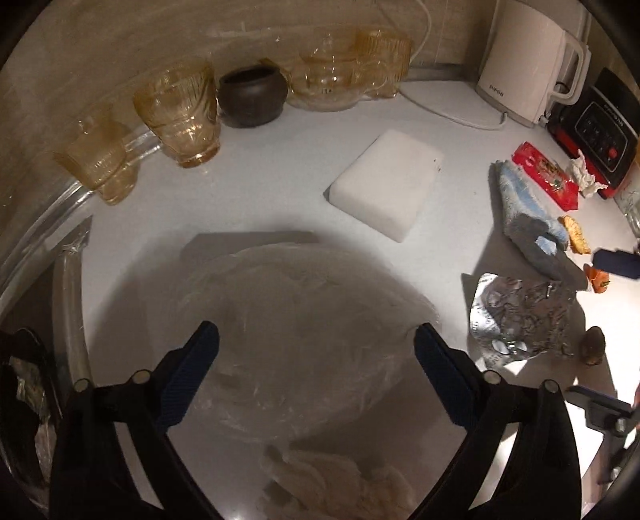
Which is closest to the camera between the white sponge block at 386,188 and the point at 372,308?
=> point at 372,308
What depth does the camera see the point at 216,298 at? Give it in cm. Just the number.
=> 14.3
I need to know which is nearer the camera, the point at 495,337 or the point at 446,114.
=> point at 495,337
